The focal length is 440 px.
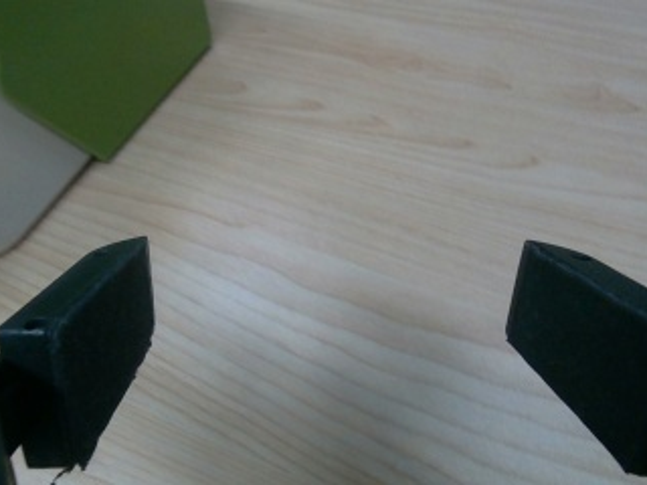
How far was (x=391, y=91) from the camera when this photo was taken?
263mm

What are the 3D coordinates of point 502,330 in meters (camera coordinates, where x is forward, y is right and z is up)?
(0.178, 0.070, -0.034)

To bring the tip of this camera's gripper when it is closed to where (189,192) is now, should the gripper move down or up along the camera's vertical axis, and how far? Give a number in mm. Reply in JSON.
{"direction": "up", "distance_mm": 31}

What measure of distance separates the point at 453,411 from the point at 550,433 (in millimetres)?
32

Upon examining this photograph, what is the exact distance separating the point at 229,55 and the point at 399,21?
0.121 m

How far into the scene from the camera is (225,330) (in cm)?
17.4

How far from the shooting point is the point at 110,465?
0.144 m

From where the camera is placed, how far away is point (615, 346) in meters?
0.072

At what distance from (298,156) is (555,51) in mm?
185

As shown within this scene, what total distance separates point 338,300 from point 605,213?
13.3cm

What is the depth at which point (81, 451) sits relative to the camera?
6.3 cm

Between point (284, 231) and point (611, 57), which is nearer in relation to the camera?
point (284, 231)

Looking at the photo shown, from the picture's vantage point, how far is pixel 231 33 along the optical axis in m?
0.300

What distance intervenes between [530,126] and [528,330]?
190mm

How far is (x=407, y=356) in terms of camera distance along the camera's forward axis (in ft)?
0.560

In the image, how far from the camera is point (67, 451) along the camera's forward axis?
0.061 m

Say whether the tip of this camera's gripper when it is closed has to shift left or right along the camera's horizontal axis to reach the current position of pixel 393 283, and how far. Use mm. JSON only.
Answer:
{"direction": "right", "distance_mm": 30}

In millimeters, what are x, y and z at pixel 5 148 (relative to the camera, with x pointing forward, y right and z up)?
(170, -131, 39)

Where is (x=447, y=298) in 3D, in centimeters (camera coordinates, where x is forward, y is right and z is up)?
(18.6, 5.1, -2.3)

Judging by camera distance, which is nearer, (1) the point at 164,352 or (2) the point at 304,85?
(1) the point at 164,352

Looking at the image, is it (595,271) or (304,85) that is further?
(304,85)

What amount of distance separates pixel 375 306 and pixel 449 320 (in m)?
0.030

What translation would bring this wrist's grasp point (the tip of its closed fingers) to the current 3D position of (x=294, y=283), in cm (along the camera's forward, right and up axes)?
(7.4, -1.2, -1.1)

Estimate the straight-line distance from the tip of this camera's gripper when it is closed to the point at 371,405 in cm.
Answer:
7.2

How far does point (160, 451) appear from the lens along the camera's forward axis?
14.8 centimetres

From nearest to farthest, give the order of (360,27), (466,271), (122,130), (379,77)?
1. (466,271)
2. (122,130)
3. (379,77)
4. (360,27)

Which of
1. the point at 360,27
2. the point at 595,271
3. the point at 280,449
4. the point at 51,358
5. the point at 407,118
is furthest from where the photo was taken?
the point at 360,27
